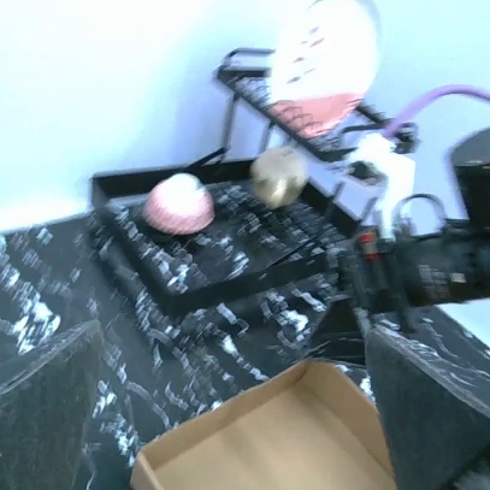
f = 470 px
Query: How much lateral travel brings the tool tip in line with the cardboard seen at (279,476)? No need to be exact.
Result: right by 4 cm
Query: would 10 cm of forward travel leave the gripper short of the cardboard seen at (279,476)
Result: no
